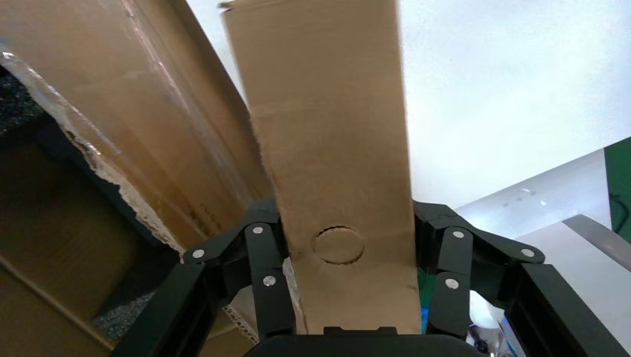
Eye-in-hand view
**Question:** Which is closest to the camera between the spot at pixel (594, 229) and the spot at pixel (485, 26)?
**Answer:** the spot at pixel (485, 26)

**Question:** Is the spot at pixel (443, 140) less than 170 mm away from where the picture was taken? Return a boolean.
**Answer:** false

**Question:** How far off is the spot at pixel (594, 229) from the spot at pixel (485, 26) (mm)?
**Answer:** about 799 mm

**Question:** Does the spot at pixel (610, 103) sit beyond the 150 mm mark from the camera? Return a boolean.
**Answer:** true

